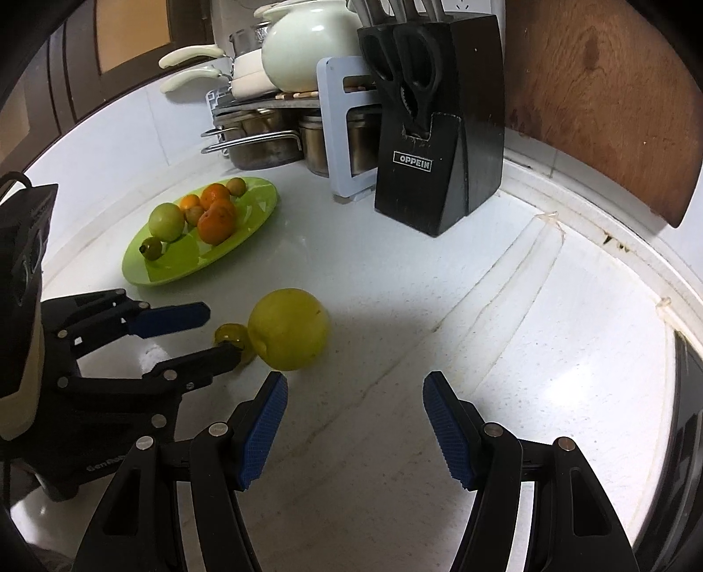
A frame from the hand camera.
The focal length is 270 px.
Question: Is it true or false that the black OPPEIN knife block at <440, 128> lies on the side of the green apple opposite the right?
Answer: false

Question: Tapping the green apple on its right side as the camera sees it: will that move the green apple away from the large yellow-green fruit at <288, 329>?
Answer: yes

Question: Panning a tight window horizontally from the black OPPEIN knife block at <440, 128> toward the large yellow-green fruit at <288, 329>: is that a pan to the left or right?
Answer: left

